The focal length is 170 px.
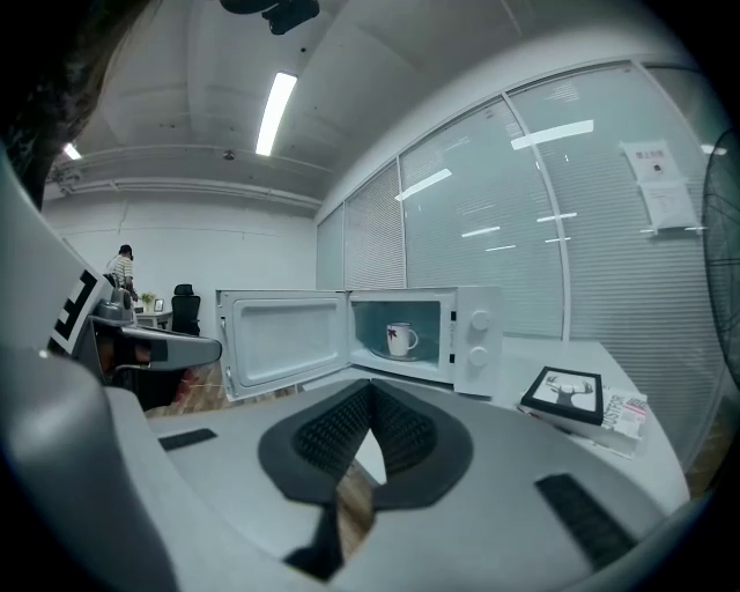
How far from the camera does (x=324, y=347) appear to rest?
49.2 centimetres

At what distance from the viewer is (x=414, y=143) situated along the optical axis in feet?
4.230

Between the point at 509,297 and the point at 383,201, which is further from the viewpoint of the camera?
the point at 383,201

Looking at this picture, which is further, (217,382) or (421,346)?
(217,382)

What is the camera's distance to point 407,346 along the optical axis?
504mm

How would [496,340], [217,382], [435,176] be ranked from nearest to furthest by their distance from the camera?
1. [496,340]
2. [435,176]
3. [217,382]

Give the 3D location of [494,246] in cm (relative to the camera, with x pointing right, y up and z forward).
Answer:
(72.3, 27.5, 87.6)

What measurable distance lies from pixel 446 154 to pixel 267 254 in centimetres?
305.7

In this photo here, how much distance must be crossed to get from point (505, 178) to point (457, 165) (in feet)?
1.265

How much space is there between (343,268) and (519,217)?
6.506 feet

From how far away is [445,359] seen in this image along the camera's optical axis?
39.0 cm

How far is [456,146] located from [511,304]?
1189mm

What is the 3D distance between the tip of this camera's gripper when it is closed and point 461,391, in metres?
0.362

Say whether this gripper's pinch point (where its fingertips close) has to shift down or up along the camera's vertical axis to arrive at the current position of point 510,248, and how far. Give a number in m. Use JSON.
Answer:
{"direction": "up", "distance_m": 0.308}

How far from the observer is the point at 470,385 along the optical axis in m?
0.333

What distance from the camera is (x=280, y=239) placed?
2987 mm

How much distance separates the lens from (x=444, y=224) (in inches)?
44.82

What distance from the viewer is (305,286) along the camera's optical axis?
3.156 metres

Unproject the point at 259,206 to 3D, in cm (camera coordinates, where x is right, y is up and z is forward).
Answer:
(-211.8, 167.7, 280.8)

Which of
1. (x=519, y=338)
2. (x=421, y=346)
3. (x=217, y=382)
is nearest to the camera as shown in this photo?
(x=421, y=346)

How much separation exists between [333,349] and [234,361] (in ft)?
0.913

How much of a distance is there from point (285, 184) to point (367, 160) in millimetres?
1847

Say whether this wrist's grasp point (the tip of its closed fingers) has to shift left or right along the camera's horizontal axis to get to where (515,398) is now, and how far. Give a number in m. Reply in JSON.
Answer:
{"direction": "right", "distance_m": 0.331}

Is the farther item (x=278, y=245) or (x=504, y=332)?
(x=278, y=245)

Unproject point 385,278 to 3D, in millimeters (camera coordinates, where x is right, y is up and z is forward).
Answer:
(145, 151, 1652)

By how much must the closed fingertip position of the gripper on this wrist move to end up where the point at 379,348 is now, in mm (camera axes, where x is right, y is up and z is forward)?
(41, -145, 507)

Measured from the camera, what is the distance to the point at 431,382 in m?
0.425
